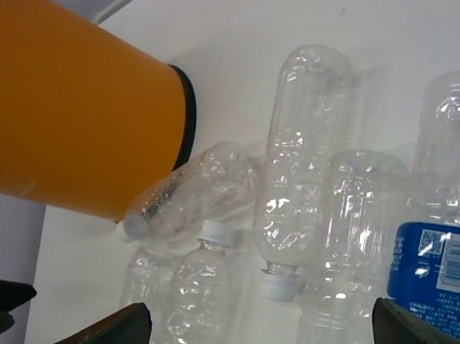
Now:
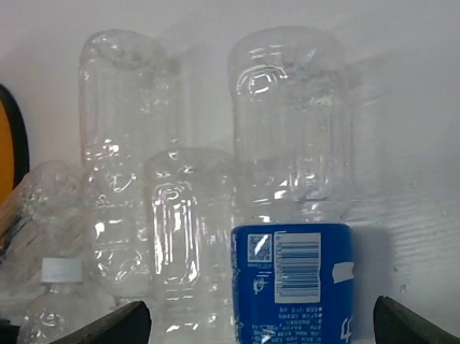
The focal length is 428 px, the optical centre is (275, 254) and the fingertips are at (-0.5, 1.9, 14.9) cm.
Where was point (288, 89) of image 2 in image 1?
out of view
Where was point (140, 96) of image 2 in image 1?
[327, 101]
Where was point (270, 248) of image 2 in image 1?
[442, 244]
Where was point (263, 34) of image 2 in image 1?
out of view
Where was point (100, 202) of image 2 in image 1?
[279, 182]
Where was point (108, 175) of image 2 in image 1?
[290, 161]
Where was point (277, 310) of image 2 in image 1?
[437, 294]
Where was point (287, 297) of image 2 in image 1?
[447, 285]
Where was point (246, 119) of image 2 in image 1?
[435, 138]
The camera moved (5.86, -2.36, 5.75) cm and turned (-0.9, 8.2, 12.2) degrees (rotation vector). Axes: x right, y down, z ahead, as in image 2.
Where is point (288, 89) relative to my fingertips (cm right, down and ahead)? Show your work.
In image 1: out of view, so can't triangulate
Depth by eye ~ 21.5 cm
Right of the camera = (x - centre x) * depth / focal length = (288 - 275) * 21.5 / 428 = 0.7 cm
Down from the camera = (y - centre y) * depth / focal length = (89 - 254) * 21.5 / 428 = -8.3 cm
Offset = (right, down, depth) - fingertips = (0.7, -8.3, 21.5) - (-0.5, 1.9, 14.9) = (1.2, -10.2, 6.6) cm
Between the fingers? no
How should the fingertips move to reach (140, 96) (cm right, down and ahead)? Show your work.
In image 1: (327, 101)
Lens distortion: small
Corrected for the turn = (327, 101) rotated by (0.9, -8.2, -12.2) degrees = (232, 93)
Disparity in x = 232 - 140 = 92 px
Pixels from centre = 232 - 275 = -43 px
Depth = (focal length * move right - pixels from centre * move ahead) / disparity = (428 * 5.86 - (-43) * 5.75) / 92 = (2508.08 - (-247.25)) / 92 = 2755.33 / 92 = 29.9 cm
Right of the camera ~ -9.6 cm
Down from the camera ~ -11.2 cm
Offset = (right, down, depth) - fingertips = (-9.6, -11.2, 29.9) - (-0.5, 1.9, 14.9) = (-9.1, -13.1, 15.0) cm
Between the fingers? no
